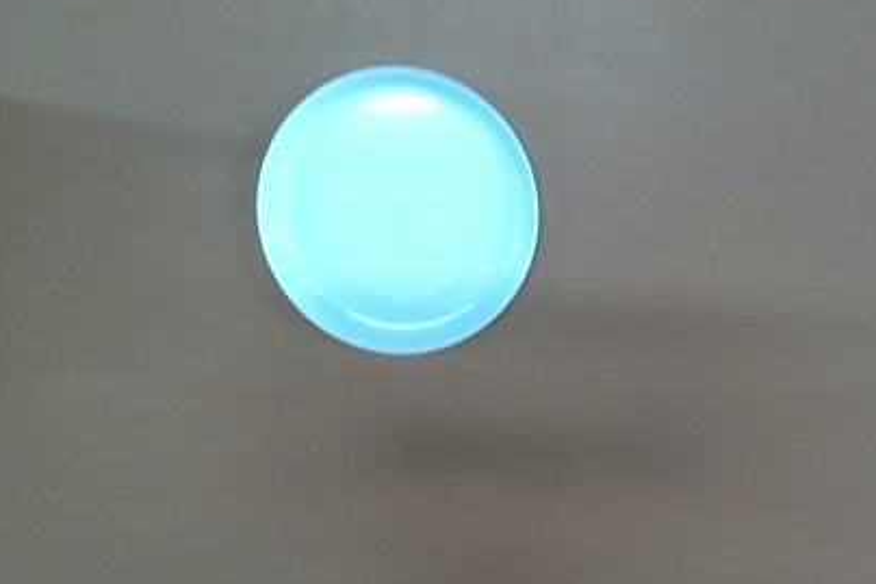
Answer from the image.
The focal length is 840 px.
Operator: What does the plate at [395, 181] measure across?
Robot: It measures about 0.186 meters.
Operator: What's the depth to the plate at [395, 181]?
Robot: The depth is 0.561 meters.
